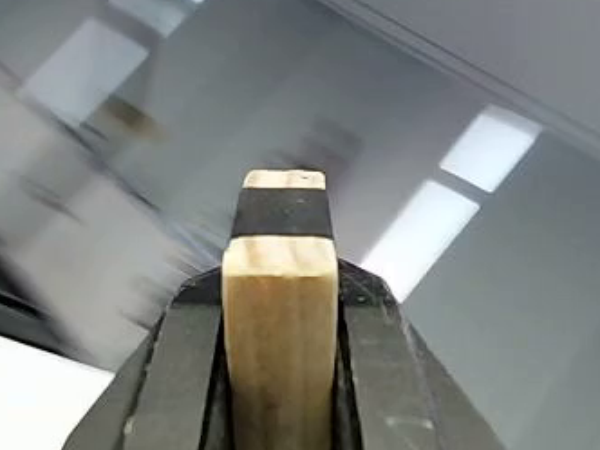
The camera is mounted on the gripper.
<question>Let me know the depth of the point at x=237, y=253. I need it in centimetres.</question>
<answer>Roughly 6.6 centimetres.</answer>
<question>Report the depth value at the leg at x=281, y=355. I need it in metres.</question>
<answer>I'd say 0.066 metres.</answer>
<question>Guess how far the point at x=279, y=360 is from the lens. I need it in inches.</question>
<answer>Roughly 2.6 inches from the viewpoint.</answer>
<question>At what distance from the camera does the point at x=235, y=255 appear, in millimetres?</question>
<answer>It's about 66 millimetres away.</answer>
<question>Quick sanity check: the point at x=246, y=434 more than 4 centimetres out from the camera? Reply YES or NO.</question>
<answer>YES</answer>
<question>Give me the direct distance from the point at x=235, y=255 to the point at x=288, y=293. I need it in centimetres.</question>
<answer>It's about 0.8 centimetres.</answer>
